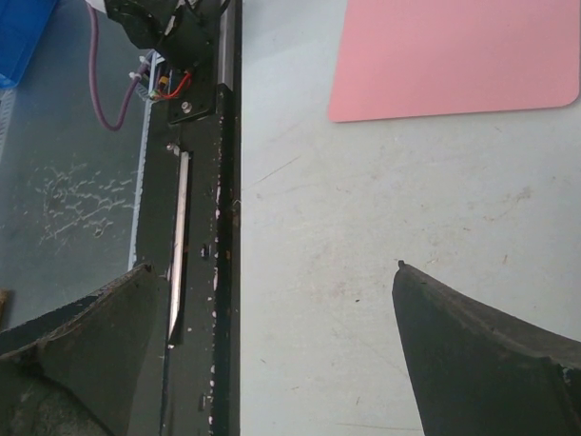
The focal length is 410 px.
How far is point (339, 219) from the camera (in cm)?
39.4
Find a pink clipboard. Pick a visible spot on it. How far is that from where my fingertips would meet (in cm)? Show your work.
Where the fingertips would meet: pixel (274, 273), depth ≈ 14.9 cm
Pink clipboard: pixel (451, 55), depth ≈ 39.0 cm
Forward = object depth - fingertip depth = 39.0 - 14.9 = 24.1 cm
Right of the fingertips ≈ 16.6 cm
Down from the fingertips ≈ -18.1 cm
Total distance = √(forward² + right² + down²) = √(24.1² + 16.6² + (-18.1)²) = 34.4 cm
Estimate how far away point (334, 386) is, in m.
0.351
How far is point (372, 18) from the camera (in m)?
0.445
